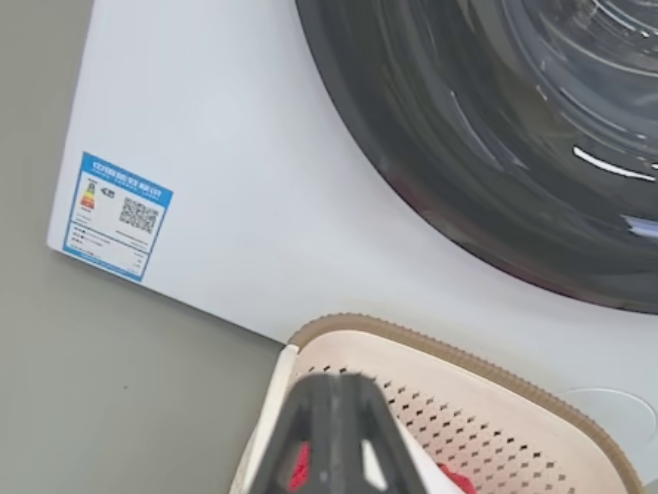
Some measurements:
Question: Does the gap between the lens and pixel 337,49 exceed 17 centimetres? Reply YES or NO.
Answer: YES

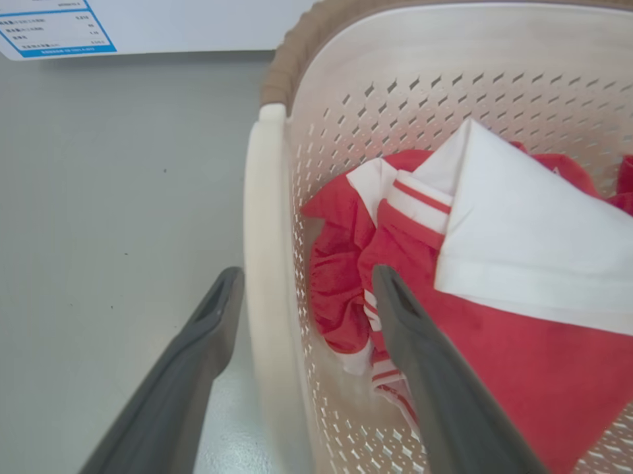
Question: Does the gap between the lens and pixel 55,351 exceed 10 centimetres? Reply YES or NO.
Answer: YES

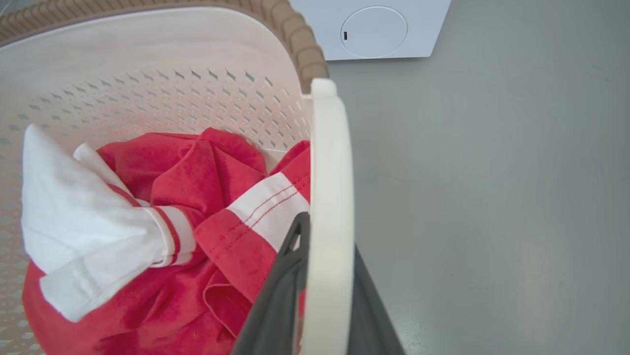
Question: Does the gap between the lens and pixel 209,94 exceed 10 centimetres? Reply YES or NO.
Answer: YES

